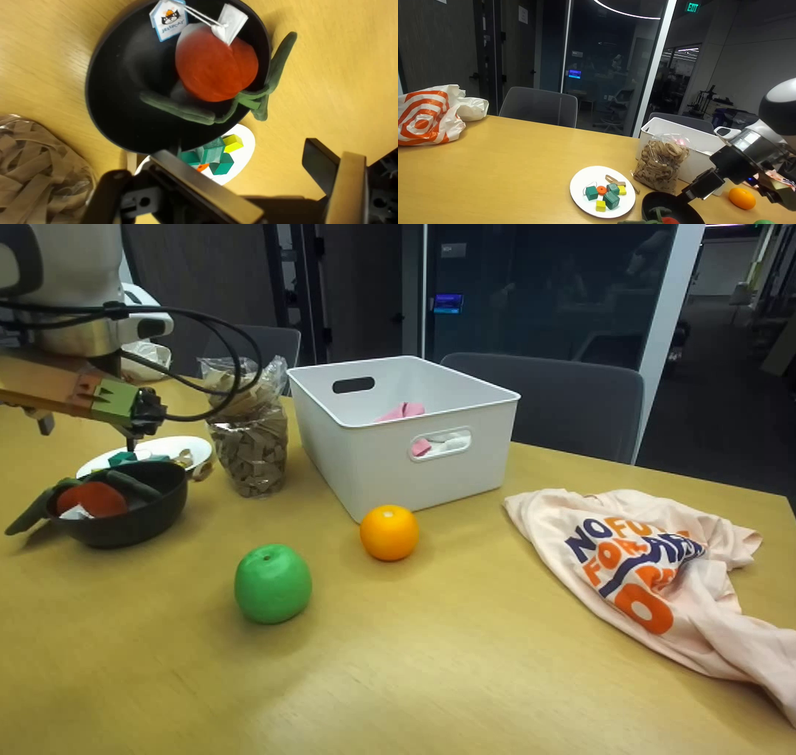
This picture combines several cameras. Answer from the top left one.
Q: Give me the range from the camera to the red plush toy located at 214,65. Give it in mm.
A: 199 mm
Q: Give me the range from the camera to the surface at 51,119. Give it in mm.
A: 247 mm
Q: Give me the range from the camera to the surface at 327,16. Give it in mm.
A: 294 mm
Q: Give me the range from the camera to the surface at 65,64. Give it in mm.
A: 214 mm
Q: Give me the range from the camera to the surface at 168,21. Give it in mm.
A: 215 mm
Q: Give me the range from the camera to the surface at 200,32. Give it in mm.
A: 205 mm
